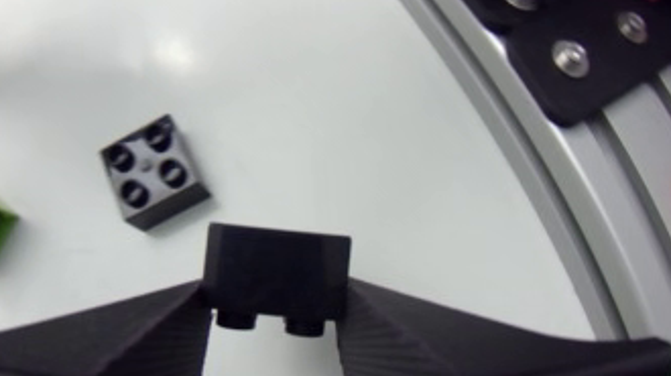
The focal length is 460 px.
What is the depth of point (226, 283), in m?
0.097
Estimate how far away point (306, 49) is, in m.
0.196
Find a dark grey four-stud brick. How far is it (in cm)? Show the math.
Position in the image: (155, 169)
Edge pixels: (130, 135), (172, 214)
Size in pixels = √((172 - 130)² + (214 - 135)²) = 89 px
True size ≈ 3.4 cm
Depth = focal length × true size / size in pixels = 460 × 3.4 / 89 = 17.6 cm
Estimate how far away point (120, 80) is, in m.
0.202
